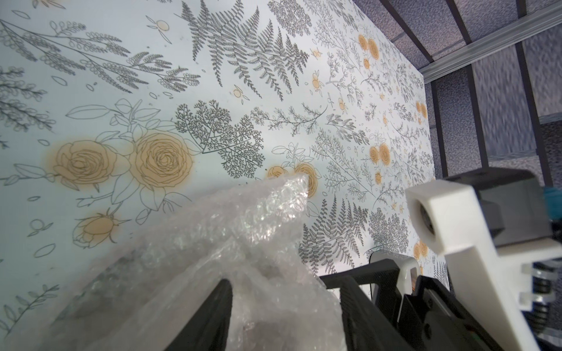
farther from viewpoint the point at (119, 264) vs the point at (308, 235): the point at (308, 235)
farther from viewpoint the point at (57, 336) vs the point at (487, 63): the point at (487, 63)
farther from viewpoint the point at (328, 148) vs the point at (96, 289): the point at (328, 148)
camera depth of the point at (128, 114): 14 centimetres
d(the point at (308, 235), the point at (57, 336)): 19 centimetres
